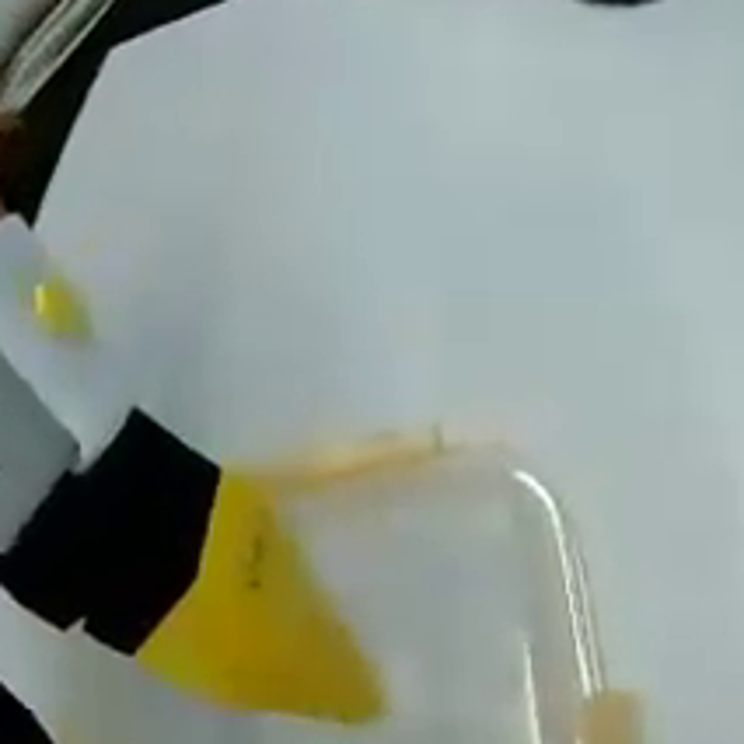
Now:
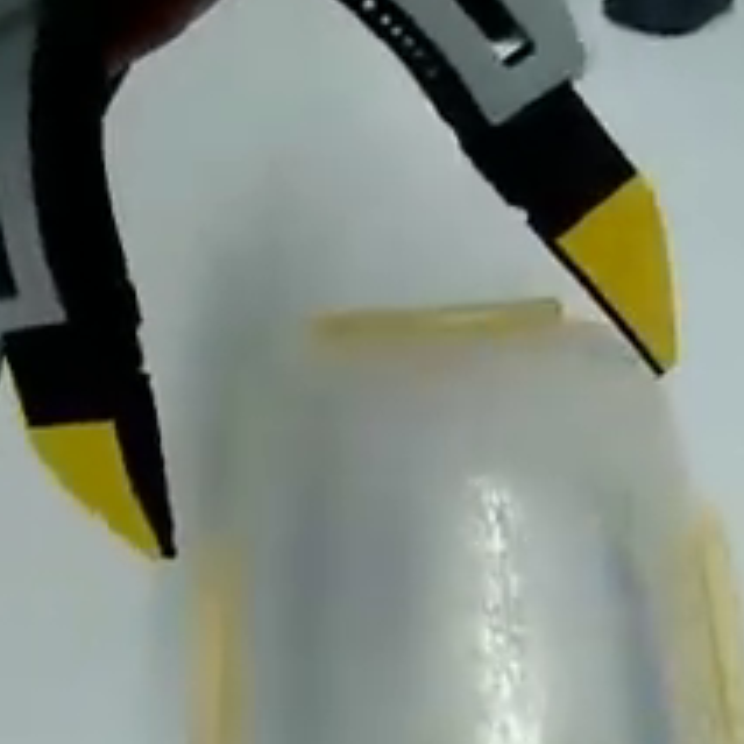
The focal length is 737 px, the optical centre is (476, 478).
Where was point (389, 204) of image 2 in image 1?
[314, 258]
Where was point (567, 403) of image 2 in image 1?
[508, 492]
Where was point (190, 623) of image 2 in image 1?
out of view
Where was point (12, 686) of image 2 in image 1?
out of view
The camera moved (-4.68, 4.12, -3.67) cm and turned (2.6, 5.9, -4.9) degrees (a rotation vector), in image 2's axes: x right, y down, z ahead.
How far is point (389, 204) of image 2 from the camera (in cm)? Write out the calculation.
In image 1: (314, 258)
Lens distortion: too large to triangulate
Depth by eye: about 31.0 cm
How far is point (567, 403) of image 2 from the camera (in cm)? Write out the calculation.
In image 1: (508, 492)
Lens distortion: small
Corrected for the turn = (508, 492) rotated by (-2.6, -5.9, 4.9) degrees = (429, 525)
Shift in x = 429 - 567 = -138 px
Pixels from centre = 429 - 476 = -47 px
Depth = (focal length * move right - pixels from centre * move ahead) / shift = (737 * (-4.68) - (-47) * (-3.67)) / (-138) = (-3449.16 - 172.49) / (-138) = -3621.65 / (-138) = 26.2 cm
